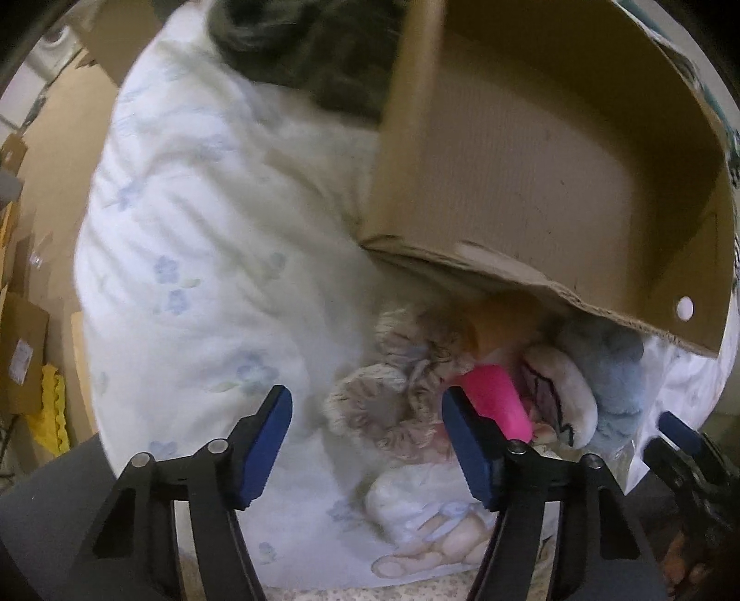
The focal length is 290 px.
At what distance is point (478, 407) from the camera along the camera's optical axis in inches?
4.72

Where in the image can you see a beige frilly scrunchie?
(384, 407)

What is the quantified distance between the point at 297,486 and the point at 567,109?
1.022 feet

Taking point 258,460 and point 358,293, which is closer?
point 258,460

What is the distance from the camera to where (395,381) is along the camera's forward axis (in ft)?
0.409

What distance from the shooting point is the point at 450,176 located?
0.454 feet

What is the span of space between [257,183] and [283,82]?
8.2 cm

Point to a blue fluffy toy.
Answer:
(611,370)

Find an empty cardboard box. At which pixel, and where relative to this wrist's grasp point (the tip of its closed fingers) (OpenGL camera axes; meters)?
(546, 153), offset (0.119, 0.142, -0.009)

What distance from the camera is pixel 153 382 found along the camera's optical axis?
0.119m

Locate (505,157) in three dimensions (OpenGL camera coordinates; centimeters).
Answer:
(8.4, 9.5, -13.9)

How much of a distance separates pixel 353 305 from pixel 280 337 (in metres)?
0.038

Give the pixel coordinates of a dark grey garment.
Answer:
(315, 60)

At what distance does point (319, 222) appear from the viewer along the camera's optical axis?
0.132m

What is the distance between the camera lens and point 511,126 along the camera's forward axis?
0.135 meters

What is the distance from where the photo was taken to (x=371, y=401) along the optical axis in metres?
0.127

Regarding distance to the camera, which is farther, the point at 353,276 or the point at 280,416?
the point at 353,276

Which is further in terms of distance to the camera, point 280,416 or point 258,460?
point 280,416

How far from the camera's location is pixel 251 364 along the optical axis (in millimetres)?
130

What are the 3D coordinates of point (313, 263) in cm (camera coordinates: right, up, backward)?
(-2.5, 2.4, -13.2)

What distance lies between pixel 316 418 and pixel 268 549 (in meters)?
0.101
